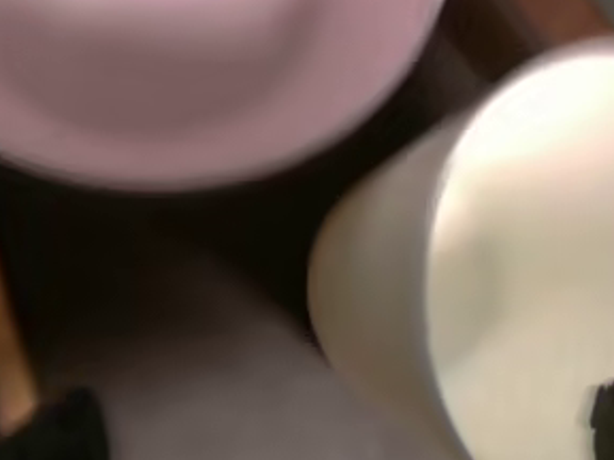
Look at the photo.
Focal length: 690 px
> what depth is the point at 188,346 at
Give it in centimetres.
Approximately 16 cm.
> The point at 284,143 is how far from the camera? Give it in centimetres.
It's roughly 12 cm from the lens.
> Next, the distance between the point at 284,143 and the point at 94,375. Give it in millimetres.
Close to 70 mm.
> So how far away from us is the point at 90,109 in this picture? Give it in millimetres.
The point at 90,109 sits about 148 mm away.
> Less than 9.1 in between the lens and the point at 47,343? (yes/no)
Yes.
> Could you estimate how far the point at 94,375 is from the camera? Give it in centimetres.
It's 15 cm away.
